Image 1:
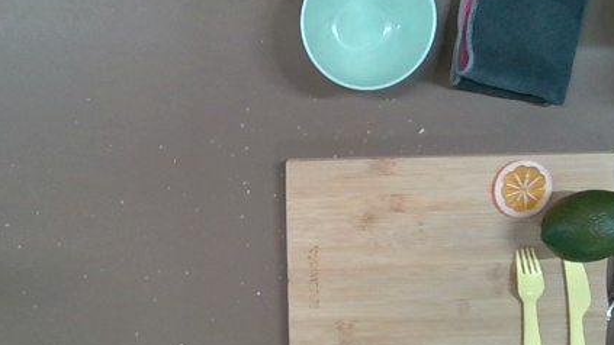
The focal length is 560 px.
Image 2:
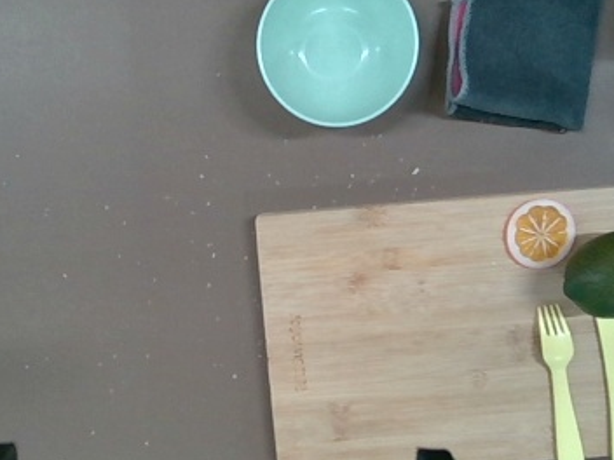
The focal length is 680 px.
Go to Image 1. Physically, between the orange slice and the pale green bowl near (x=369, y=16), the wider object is the pale green bowl.
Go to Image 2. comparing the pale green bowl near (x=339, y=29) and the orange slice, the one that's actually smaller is the orange slice.
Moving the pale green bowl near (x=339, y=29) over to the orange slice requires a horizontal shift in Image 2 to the right.
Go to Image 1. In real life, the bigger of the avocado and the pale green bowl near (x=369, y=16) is the pale green bowl.
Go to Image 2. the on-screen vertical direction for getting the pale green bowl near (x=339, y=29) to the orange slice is down
